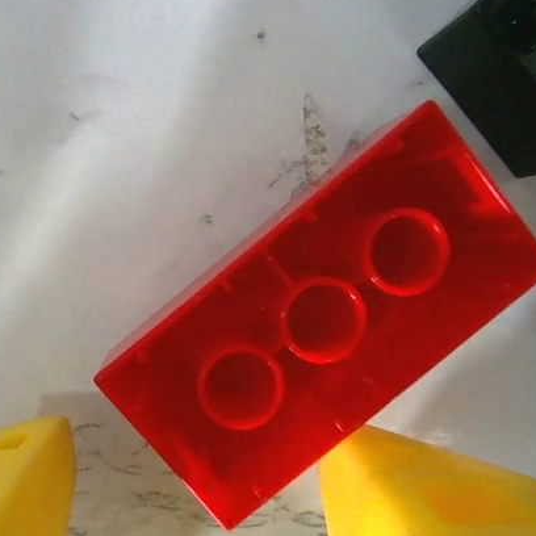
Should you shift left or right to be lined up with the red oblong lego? right
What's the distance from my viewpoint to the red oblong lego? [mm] 77
